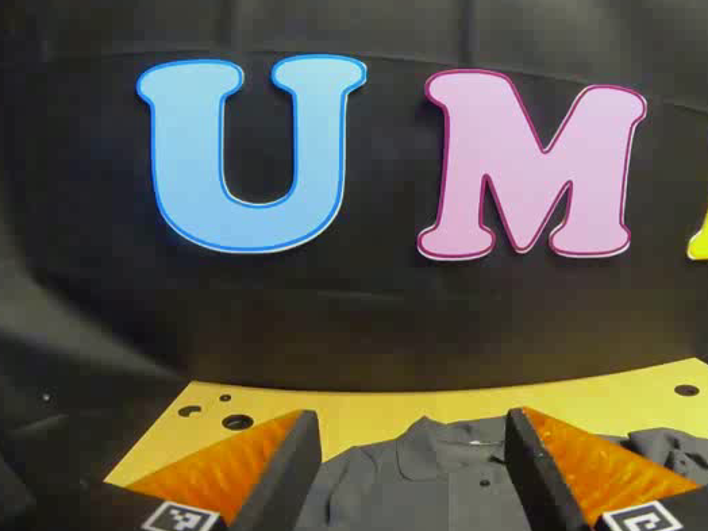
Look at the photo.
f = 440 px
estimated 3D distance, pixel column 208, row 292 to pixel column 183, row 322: 8.9 cm
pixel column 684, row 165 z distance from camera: 55.3 cm
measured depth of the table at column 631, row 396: 65.6 cm
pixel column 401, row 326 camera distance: 69.4 cm
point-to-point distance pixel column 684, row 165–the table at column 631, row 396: 49.0 cm
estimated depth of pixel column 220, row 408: 71.6 cm
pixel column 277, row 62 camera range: 54.2 cm
